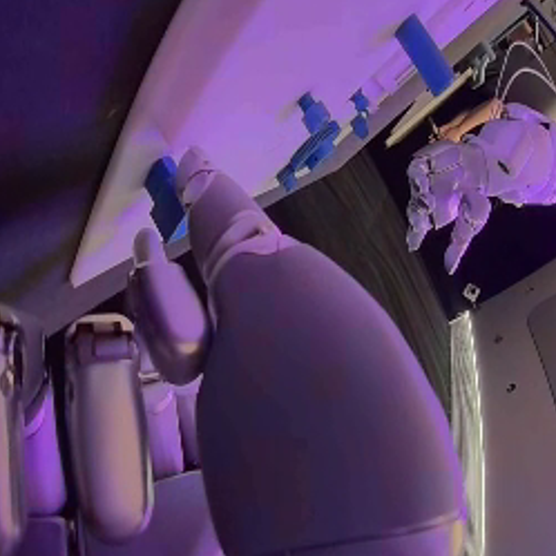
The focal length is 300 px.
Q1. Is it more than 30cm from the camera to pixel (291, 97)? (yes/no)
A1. No

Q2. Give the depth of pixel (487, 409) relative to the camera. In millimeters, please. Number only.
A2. 1676

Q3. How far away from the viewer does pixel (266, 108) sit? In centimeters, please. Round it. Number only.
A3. 12

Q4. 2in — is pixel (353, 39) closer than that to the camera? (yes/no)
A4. No

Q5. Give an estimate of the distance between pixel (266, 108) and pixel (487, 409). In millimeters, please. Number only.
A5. 2220

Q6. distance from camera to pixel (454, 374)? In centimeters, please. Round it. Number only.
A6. 215

